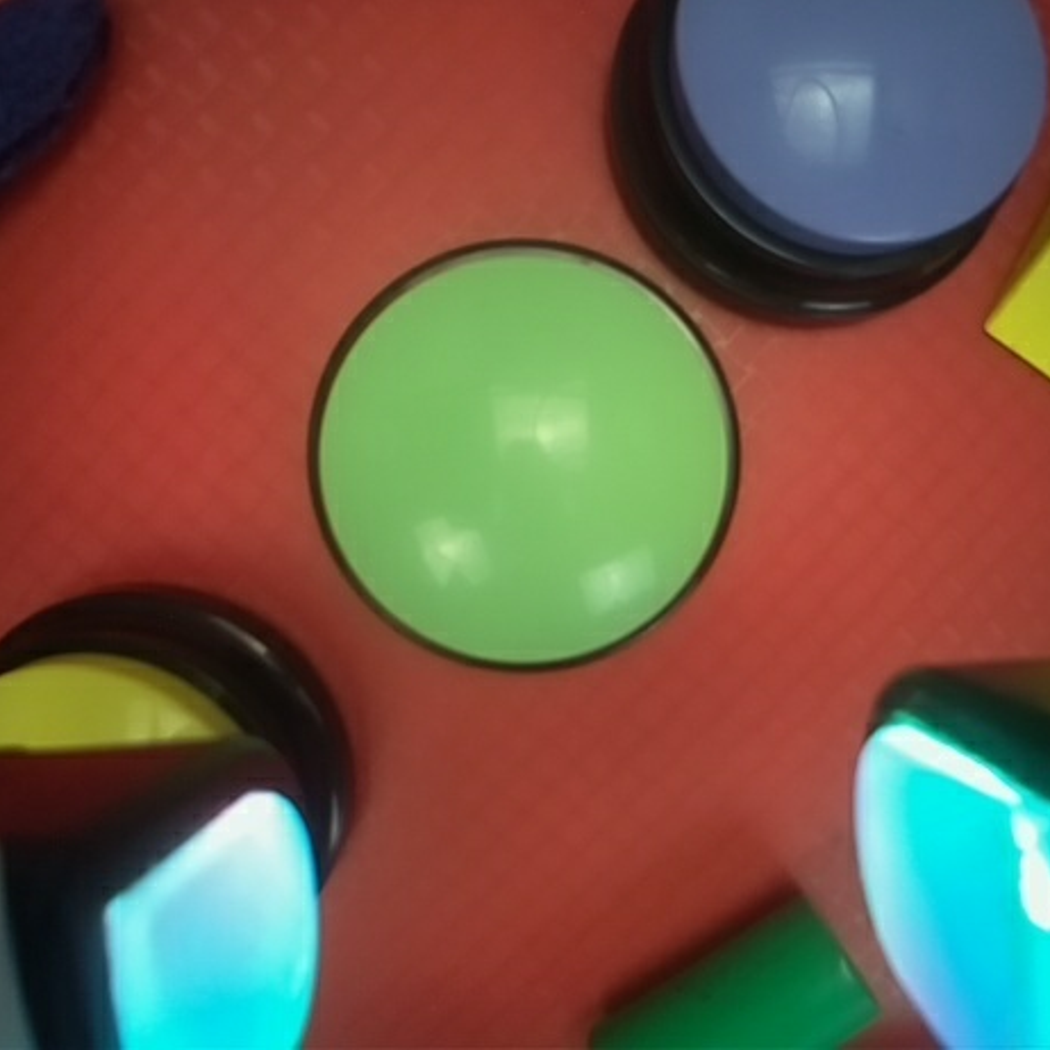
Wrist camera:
Jaw opening for the green button at [526, 457] in meters? Just the number. 0.073
I want the one farther from the camera, the green button at [526, 457] or the red tray. red tray
